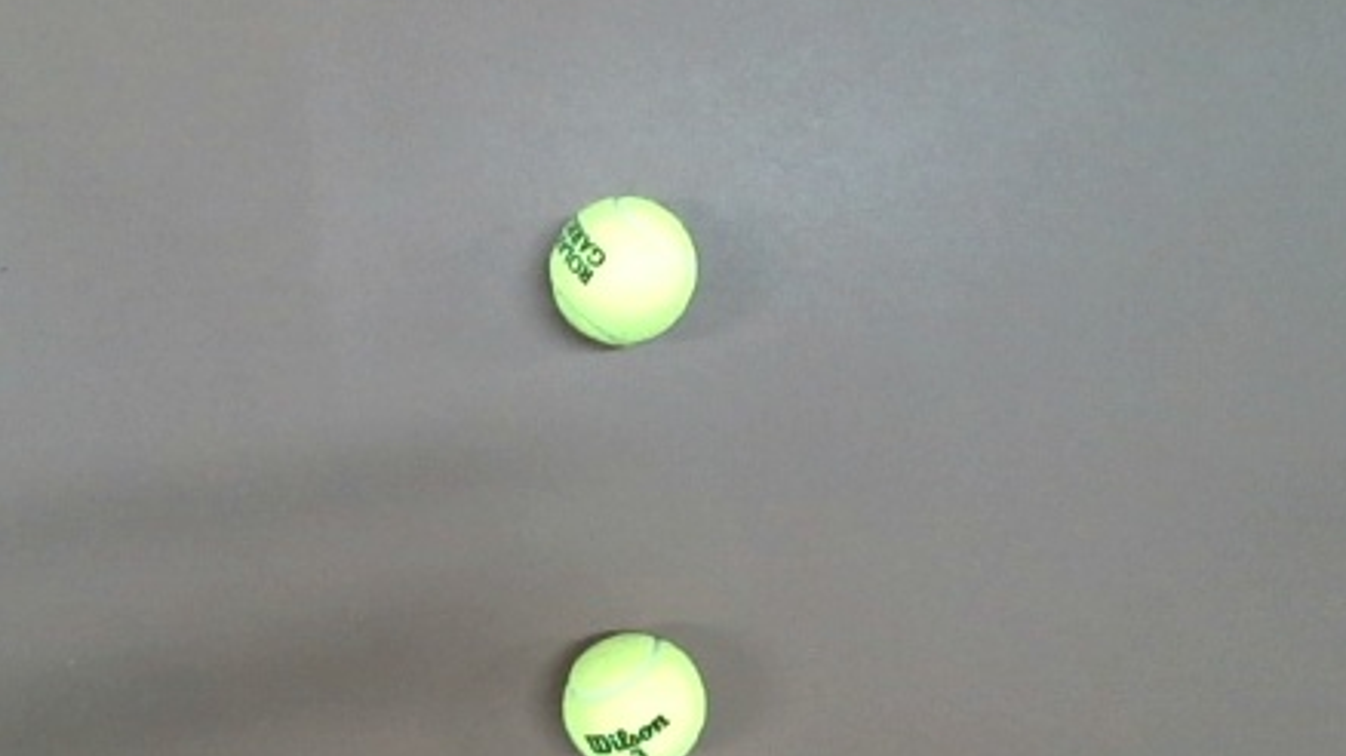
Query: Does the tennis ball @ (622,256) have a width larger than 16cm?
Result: no
